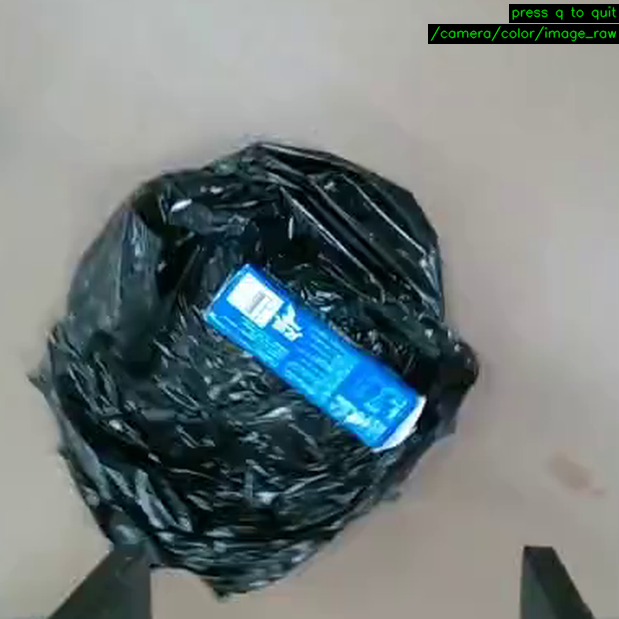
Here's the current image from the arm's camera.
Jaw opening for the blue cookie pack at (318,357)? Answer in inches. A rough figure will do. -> approximately 2 inches
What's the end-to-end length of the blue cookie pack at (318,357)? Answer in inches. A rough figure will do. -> approximately 7 inches
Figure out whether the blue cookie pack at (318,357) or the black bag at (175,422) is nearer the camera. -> the blue cookie pack
